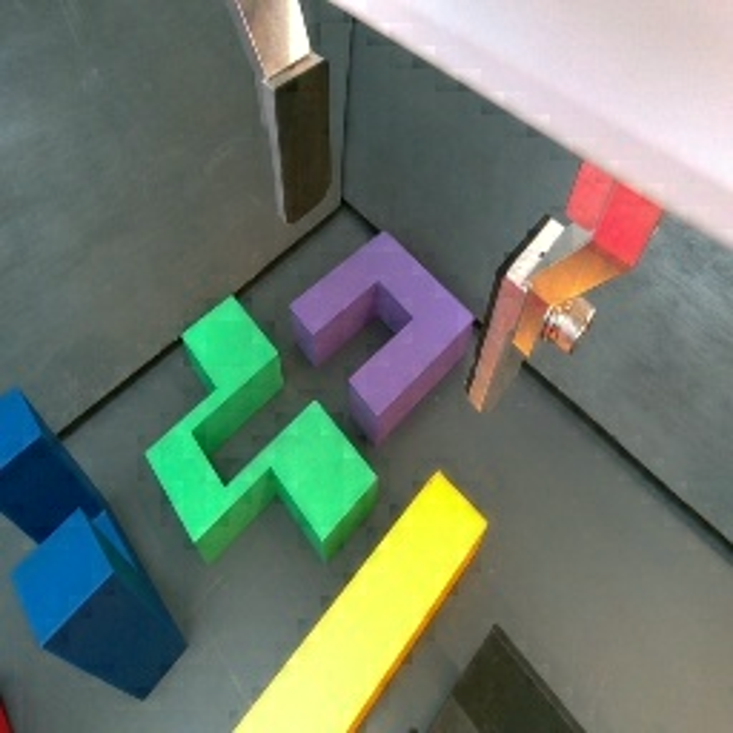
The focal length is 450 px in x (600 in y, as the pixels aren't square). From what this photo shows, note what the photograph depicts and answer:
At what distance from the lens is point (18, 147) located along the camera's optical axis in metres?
0.295

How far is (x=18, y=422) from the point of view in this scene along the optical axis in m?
0.212

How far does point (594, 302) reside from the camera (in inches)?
12.60

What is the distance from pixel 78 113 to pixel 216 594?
0.265m

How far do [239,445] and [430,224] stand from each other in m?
0.210

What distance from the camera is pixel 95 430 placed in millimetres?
325

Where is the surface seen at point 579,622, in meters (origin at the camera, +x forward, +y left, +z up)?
(0.265, -0.132, -0.113)

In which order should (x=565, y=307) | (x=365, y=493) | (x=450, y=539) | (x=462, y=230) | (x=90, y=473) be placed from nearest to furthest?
1. (x=565, y=307)
2. (x=450, y=539)
3. (x=365, y=493)
4. (x=90, y=473)
5. (x=462, y=230)

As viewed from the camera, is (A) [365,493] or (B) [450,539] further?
(A) [365,493]

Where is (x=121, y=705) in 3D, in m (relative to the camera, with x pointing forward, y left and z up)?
(0.246, 0.131, -0.140)

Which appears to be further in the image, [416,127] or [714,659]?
[416,127]

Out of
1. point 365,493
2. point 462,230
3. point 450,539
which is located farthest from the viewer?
point 462,230

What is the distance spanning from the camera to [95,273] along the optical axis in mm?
323

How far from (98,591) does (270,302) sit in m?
0.234

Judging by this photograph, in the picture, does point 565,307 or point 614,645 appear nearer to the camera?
point 565,307

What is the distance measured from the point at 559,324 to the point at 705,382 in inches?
9.46

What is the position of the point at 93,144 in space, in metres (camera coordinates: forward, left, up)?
(0.317, 0.189, 0.121)

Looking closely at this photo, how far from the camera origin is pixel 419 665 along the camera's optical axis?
0.837 ft

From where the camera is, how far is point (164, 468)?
278mm

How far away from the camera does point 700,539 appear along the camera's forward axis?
0.946 feet

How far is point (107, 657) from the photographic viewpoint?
0.667ft

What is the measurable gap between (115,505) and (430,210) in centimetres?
29.5

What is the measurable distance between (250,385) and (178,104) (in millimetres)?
178
